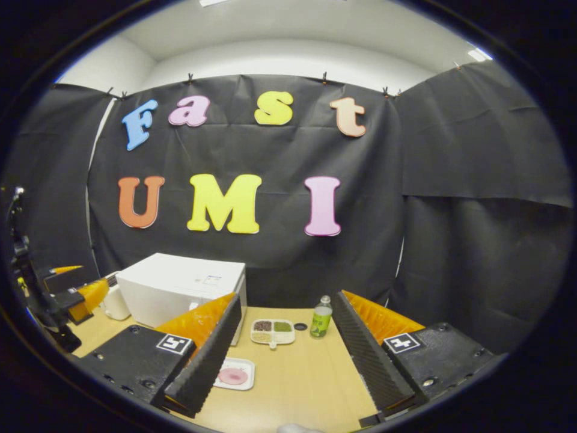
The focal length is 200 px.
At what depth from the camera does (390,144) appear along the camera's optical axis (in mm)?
826

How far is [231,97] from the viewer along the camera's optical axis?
78.1 centimetres

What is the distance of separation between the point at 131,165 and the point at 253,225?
2.502 ft

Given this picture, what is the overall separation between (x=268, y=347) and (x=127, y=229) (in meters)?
0.904

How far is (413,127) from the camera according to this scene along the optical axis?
71.0cm

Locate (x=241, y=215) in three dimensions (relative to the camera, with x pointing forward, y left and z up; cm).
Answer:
(82.7, 20.8, 0.5)

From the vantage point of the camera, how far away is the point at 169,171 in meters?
0.776

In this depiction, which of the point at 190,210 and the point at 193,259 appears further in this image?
the point at 190,210

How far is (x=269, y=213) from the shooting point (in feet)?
2.729

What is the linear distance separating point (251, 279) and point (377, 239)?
2.091 ft

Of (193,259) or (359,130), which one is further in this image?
(359,130)

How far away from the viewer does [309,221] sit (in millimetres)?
835

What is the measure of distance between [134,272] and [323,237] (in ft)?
2.527

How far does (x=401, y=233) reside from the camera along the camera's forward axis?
85.6 cm

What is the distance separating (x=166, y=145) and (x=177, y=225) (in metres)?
0.470

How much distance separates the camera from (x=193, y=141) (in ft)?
2.561

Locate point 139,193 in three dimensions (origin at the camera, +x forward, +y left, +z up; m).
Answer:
(0.755, 0.756, 0.141)

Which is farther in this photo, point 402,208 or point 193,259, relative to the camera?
point 402,208

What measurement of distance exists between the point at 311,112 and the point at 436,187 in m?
0.703

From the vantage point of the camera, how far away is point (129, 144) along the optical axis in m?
0.699

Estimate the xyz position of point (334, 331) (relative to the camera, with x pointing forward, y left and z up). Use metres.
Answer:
(0.561, -0.170, -0.469)
